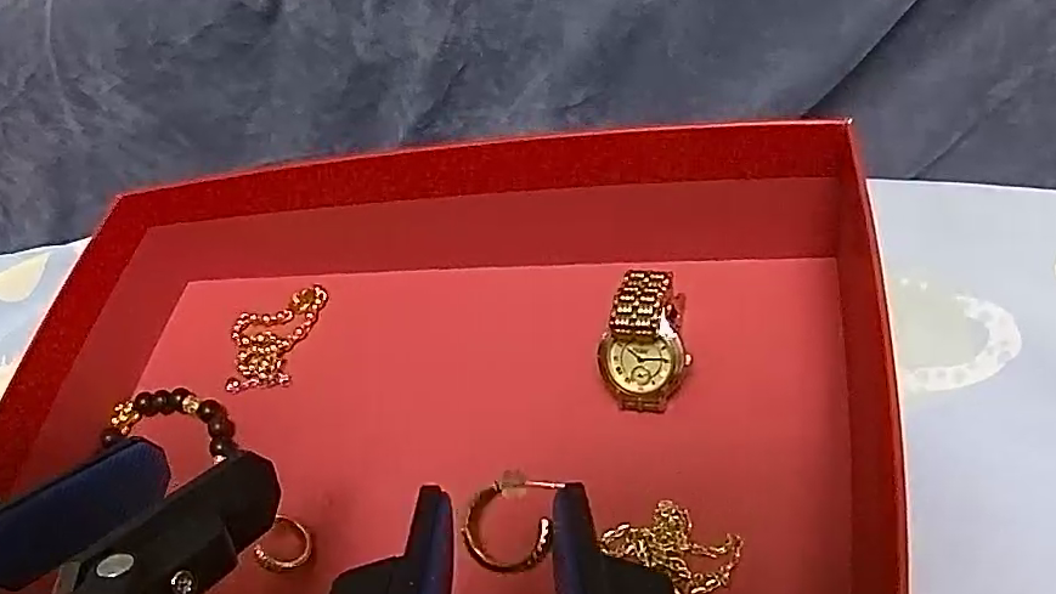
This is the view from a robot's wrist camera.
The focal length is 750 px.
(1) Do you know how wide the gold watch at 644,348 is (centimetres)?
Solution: About 2.1 centimetres
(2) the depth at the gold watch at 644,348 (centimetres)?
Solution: About 18.2 centimetres
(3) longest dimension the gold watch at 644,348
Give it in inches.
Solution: About 1.4 inches
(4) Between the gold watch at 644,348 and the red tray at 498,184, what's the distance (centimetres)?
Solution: About 6.1 centimetres
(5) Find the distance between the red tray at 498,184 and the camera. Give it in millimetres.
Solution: About 205 millimetres
